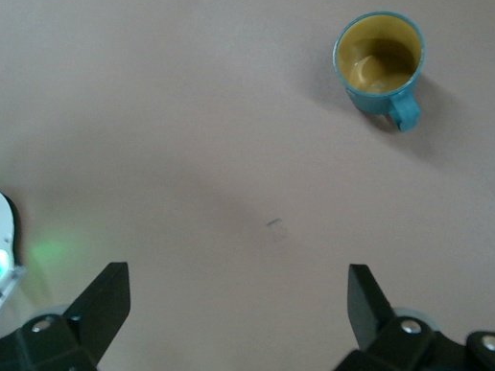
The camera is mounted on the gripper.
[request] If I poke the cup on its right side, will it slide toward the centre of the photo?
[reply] yes
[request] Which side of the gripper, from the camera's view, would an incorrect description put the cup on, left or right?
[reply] left
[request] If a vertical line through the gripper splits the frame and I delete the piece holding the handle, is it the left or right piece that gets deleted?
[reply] right
